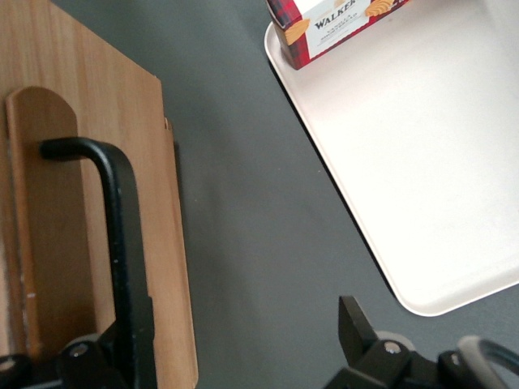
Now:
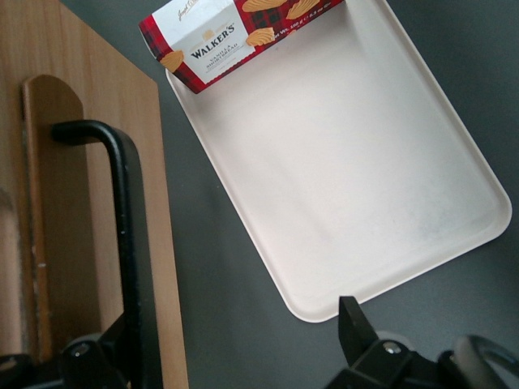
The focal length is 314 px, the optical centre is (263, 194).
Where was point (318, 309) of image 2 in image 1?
[429, 303]
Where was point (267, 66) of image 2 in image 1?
[378, 40]
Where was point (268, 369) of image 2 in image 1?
hidden
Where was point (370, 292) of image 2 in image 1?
[491, 286]
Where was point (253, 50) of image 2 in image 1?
[366, 21]
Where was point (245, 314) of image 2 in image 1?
hidden
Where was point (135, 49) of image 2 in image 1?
[227, 21]
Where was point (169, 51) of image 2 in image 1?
[299, 19]
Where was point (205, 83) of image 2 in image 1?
[310, 58]
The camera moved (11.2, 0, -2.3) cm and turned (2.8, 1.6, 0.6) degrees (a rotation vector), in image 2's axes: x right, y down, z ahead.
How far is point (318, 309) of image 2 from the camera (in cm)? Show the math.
Same point in image 1: (429, 303)
Lens distortion: small
Corrected for the turn = (429, 303) rotated by (-2.8, -1.6, -0.6) degrees = (422, 317)
Parallax in x = 422 - 318 = 104 px
Pixels from centre = 422 - 263 = 159 px
Depth = (focal length * move right - pixels from centre * move ahead) / parallax = (314 * 11.2 - 159 * (-2.3)) / 104 = (3516.8 - (-365.7)) / 104 = 3882.5 / 104 = 37.3 cm
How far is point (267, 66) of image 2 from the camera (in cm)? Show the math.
Same point in image 1: (378, 40)
Lens distortion: small
Corrected for the turn = (378, 40) rotated by (-2.8, -1.6, -0.6) degrees = (364, 59)
Parallax in x = 364 - 267 = 97 px
Pixels from centre = 364 - 263 = 101 px
Depth = (focal length * move right - pixels from centre * move ahead) / parallax = (314 * 11.2 - 101 * (-2.3)) / 97 = (3516.8 - (-232.3)) / 97 = 3749.1 / 97 = 38.7 cm
